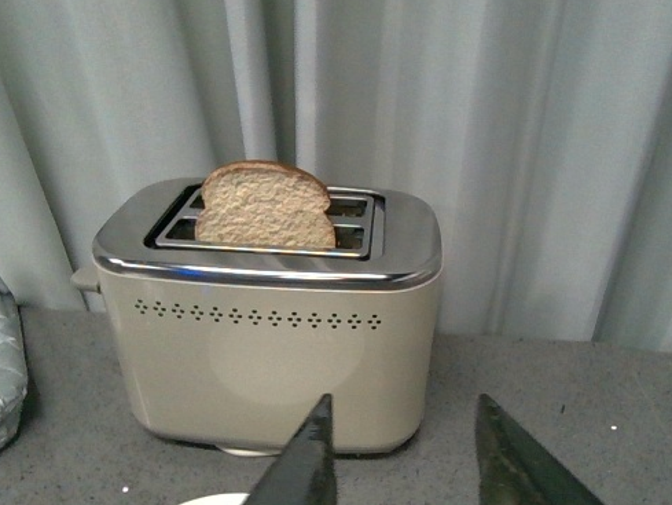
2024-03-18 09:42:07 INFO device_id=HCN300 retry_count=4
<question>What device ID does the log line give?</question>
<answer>HCN300</answer>
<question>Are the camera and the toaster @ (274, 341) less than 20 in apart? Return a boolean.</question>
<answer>true</answer>
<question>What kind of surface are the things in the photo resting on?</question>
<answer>A grey speckled countertop</answer>
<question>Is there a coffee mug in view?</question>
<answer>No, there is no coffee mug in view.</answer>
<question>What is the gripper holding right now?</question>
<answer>The gripper isn't holding anything.</answer>
